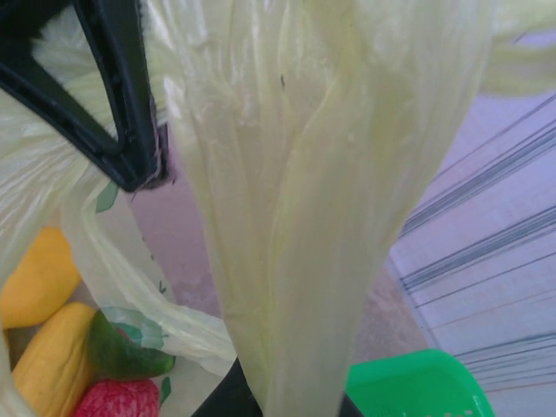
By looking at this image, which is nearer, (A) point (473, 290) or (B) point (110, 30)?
(B) point (110, 30)

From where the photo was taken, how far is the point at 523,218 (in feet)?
1.460

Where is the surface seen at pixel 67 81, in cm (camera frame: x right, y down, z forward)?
(-6.5, -3.9, 10.6)

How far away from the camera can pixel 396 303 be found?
1.733 feet

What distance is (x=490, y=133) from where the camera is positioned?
46.5 cm

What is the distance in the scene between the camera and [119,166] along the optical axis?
0.106m

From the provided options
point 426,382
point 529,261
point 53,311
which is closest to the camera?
point 53,311

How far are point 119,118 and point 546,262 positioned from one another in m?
0.519

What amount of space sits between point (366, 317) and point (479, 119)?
319 millimetres

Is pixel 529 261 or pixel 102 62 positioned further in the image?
pixel 529 261

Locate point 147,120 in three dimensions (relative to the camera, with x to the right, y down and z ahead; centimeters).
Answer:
(-3.8, -2.5, 10.1)

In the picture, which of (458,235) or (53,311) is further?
(458,235)

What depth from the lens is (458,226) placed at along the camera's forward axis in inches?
20.07

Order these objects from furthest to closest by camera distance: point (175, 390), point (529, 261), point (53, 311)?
point (529, 261) → point (175, 390) → point (53, 311)

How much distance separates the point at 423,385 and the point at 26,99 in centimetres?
45.7

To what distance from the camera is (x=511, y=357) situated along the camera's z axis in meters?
0.470

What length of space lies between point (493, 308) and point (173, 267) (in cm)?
44.1

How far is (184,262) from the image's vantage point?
38.1cm

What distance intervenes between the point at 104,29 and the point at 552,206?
51.1 centimetres

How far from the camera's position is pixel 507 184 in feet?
1.491

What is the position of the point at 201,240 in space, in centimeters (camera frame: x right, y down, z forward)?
(-8.9, 4.0, 40.6)

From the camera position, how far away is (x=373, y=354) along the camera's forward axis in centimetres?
45.2

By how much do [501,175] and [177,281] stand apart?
0.439 meters
